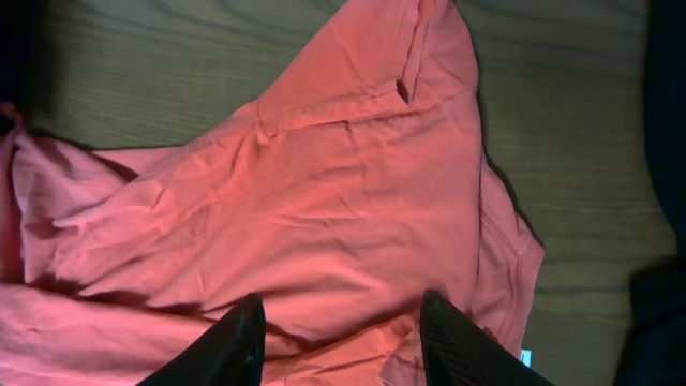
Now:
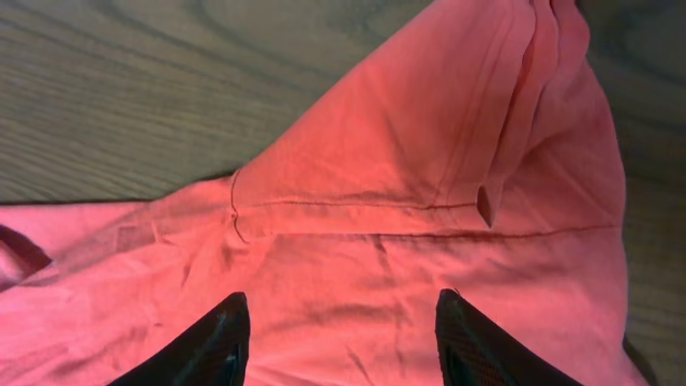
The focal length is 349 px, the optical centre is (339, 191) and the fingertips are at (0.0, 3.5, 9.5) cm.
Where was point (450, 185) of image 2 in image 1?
[382, 82]
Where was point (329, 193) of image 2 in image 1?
[315, 100]
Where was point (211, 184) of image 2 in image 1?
[244, 107]
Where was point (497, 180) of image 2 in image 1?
[410, 78]
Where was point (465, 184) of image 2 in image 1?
[391, 80]
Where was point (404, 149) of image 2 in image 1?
[356, 68]
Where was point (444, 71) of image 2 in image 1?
[375, 21]
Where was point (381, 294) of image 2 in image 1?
[351, 158]
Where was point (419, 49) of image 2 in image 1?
[359, 10]
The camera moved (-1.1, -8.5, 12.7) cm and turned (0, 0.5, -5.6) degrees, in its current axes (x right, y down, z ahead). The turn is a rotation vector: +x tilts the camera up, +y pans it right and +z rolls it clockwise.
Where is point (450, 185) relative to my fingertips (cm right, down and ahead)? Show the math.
In image 1: (382, 82)
Lens distortion: small
Without the rotation = (382, 82) rotated by (0, -0.5, 5.6) degrees = (389, 87)
Parallax in y = 87 - 185 = -98 px
Pixels from centre = 87 - 191 = -104 px
Depth = (focal length · move down - pixels from centre · move ahead) / parallax = (349 · (-8.5) - (-104) · 12.7) / (-98) = (-2966.5 - (-1320.8)) / (-98) = -1645.7 / (-98) = 16.8 cm
Right of the camera = (x - centre x) · depth / focal length = (450 - 339) · 16.8 / 349 = 5.3 cm
Down from the camera = (y - centre y) · depth / focal length = (185 - 191) · 16.8 / 349 = -0.3 cm
Offset = (right, down, depth) - fingertips = (5.3, -0.3, 16.8) - (0.0, 3.5, 9.5) = (5.3, -3.8, 7.3) cm
Would closing now pinch that exact spot? no
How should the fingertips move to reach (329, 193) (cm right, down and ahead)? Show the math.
In image 1: (315, 100)
Lens distortion: small
Without the rotation = (315, 100) rotated by (0, -0.5, 5.6) degrees = (321, 98)
Parallax in y = 98 - 193 = -95 px
Pixels from centre = 98 - 191 = -93 px
Depth = (focal length · move down - pixels from centre · move ahead) / parallax = (349 · (-8.5) - (-93) · 12.7) / (-95) = (-2966.5 - (-1181.1)) / (-95) = -1785.4 / (-95) = 18.8 cm
Right of the camera = (x - centre x) · depth / focal length = (329 - 339) · 18.8 / 349 = -0.5 cm
Down from the camera = (y - centre y) · depth / focal length = (193 - 191) · 18.8 / 349 = 0.1 cm
Offset = (right, down, depth) - fingertips = (-0.5, 0.1, 18.8) - (0.0, 3.5, 9.5) = (-0.5, -3.4, 9.3) cm
Would closing now pinch that exact spot? no
